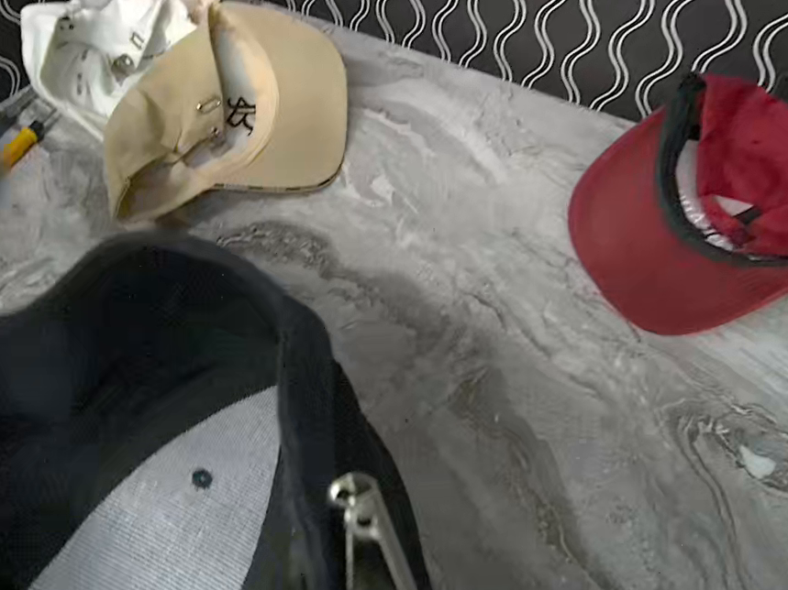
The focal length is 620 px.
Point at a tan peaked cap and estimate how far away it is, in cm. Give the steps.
Position in the image: (164, 123)
Opposite edges: (107, 123), (345, 82)
Size in the image = sqrt((345 - 107)^2 + (123 - 82)^2) = 242 px
True size ≈ 24.1 cm
Depth = focal length * true size / size in the image = 620 * 24.1 / 242 = 61.7 cm
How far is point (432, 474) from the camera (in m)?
0.424
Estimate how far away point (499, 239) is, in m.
0.565
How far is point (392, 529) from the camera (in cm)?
8.9
